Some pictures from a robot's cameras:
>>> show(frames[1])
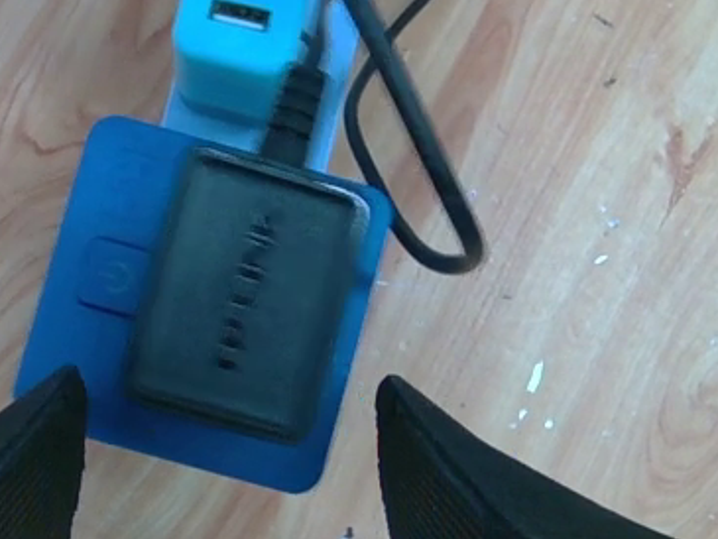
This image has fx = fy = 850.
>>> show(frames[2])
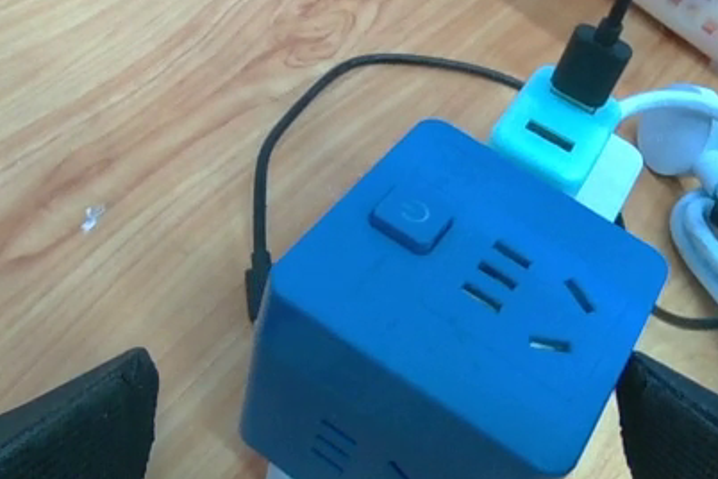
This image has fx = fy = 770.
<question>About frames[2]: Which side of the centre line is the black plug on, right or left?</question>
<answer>Right.</answer>
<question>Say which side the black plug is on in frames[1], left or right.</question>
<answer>Left.</answer>
